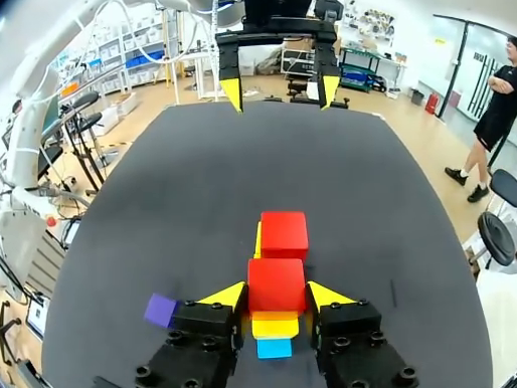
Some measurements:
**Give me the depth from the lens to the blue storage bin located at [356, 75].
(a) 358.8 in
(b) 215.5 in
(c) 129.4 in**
c

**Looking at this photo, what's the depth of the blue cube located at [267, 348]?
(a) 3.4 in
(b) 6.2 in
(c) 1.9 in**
b

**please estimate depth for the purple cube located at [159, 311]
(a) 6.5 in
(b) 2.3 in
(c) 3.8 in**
a

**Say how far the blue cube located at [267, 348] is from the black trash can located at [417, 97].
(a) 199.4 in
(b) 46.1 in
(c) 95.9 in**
a

